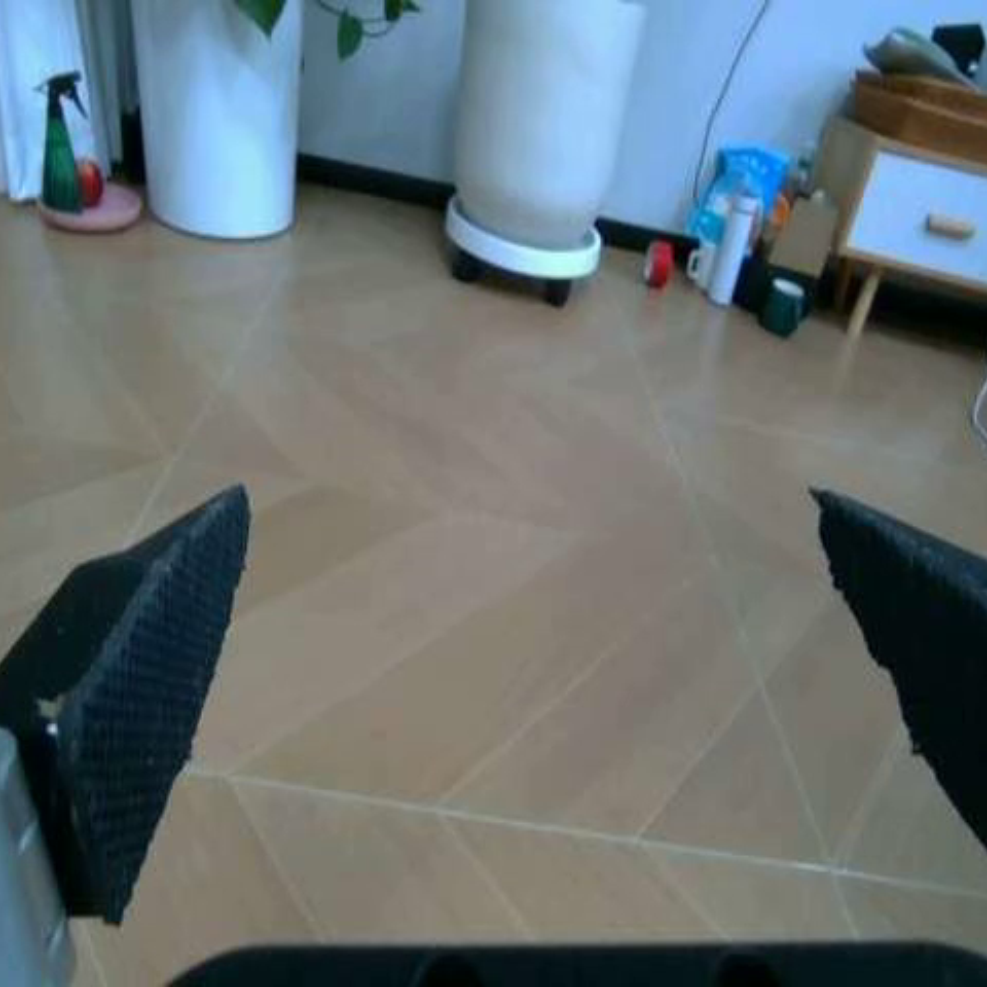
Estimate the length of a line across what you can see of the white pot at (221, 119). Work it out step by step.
Actual size ≈ 34.4 cm
Edge pixels: (142, 119), (297, 119)
Size in pixels = 297 - 142 = 155 px
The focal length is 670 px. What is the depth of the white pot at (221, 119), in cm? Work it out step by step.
Depth = focal length * actual size / size in pixels = 670 * 34.4 / 155 = 148.7 cm
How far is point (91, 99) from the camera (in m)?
1.602
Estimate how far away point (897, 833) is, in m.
0.734
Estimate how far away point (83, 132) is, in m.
1.508
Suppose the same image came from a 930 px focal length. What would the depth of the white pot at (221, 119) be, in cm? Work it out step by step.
Depth = focal length * actual size / size in pixels = 930 * 34.4 / 155 = 206.4 cm
